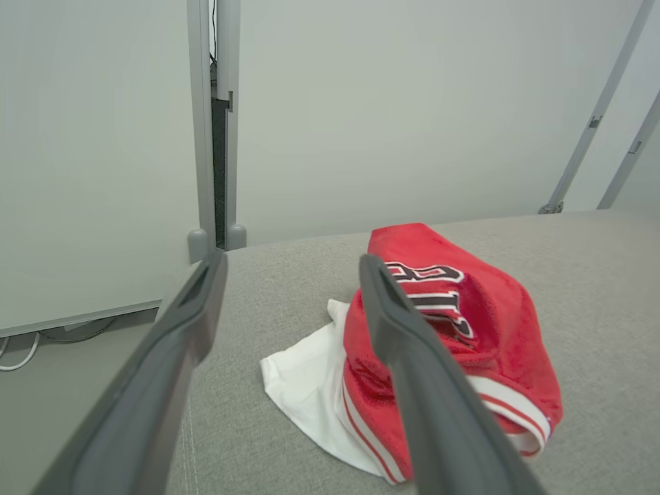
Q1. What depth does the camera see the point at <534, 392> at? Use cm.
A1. around 21.6 cm

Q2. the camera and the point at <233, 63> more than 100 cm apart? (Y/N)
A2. N

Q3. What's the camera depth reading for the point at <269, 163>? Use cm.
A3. around 63.9 cm

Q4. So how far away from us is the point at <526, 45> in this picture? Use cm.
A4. around 75.2 cm

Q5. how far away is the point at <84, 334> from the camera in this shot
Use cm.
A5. around 66.2 cm

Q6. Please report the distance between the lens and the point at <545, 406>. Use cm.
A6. around 21.7 cm

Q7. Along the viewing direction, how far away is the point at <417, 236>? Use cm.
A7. around 26.3 cm

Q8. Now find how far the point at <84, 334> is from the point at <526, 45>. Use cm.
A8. around 114.3 cm

